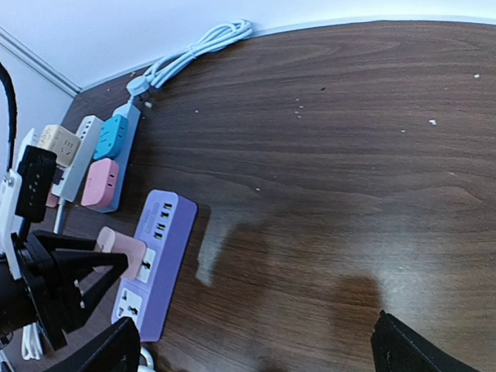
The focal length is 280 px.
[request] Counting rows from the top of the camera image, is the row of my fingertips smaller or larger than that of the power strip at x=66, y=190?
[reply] Larger.
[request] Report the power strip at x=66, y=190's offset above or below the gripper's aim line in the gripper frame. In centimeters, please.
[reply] 7.7 centimetres down.
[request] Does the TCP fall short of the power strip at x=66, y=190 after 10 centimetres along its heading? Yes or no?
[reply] Yes.
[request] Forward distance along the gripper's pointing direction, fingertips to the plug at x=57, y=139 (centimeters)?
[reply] 31.0 centimetres.
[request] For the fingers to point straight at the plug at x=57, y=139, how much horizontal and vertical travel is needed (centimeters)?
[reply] 32.0 centimetres left and 1.2 centimetres up.
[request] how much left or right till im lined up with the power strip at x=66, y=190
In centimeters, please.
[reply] 32.0 centimetres left.
